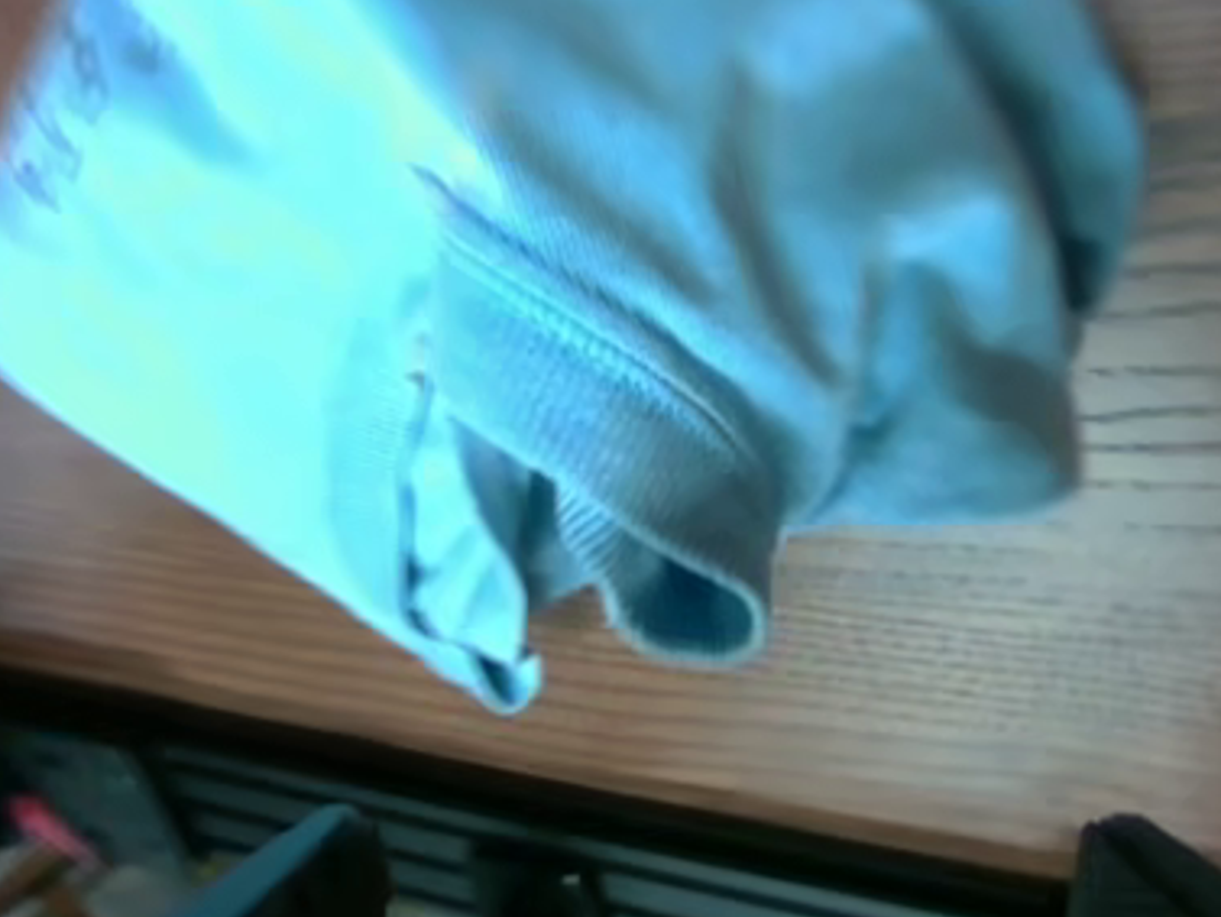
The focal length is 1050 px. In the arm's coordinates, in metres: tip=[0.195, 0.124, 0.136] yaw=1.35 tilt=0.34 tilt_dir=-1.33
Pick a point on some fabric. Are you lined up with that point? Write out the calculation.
Fabric: at (536, 231)
Going straight down, the gripper lands at: (884, 449)
Gap right in the image ≈ -0.046 m
Gap up in the image ≈ 0.034 m
Image right, in the arm's axes = (cos(yaw), sin(yaw)) = (cos(1.35), sin(1.35)) = (0.219, 0.976)
Image up, in the arm's axes = (-sin(yaw), cos(yaw)) = (-0.976, 0.219)
Move = gap right × image right + gap up × image up = -0.046 × (0.219, 0.976) + 0.034 × (-0.976, 0.219) = (-0.043, -0.037) m
Goal = tip + move = (0.195, 0.124) + (-0.043, -0.037) = (0.152, 0.087) m
Distance to move = √((-0.043)² + (-0.037)²) = 0.057 m
Lined up (within 0.02 m)? 0.057 ≥ 0.02, so no
